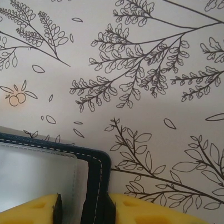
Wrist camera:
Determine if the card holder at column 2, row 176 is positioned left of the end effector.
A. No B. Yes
B
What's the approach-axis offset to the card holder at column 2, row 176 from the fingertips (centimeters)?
1.0 cm
